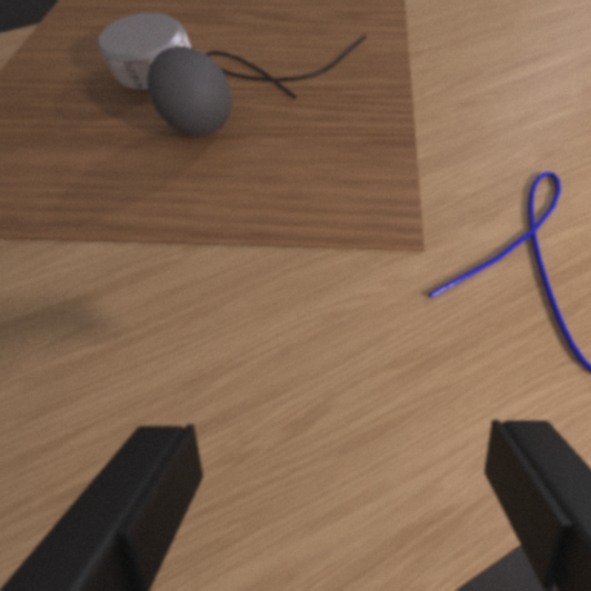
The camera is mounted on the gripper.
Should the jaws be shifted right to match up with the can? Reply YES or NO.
NO
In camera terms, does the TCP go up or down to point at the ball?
up
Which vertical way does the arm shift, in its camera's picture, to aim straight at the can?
up
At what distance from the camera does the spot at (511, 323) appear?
22.7 centimetres
